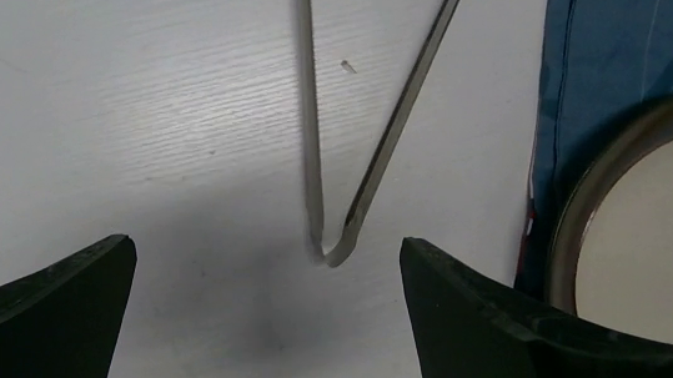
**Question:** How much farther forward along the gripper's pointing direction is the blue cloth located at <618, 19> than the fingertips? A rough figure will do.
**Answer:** 18 centimetres.

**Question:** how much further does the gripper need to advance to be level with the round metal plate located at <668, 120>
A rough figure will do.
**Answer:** 12 centimetres.

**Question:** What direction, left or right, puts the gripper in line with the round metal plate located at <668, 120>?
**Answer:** Right.

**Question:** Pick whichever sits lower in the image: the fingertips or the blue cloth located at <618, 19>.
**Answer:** The fingertips.

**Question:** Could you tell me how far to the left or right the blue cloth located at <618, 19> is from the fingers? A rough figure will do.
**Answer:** Right: 20 centimetres.

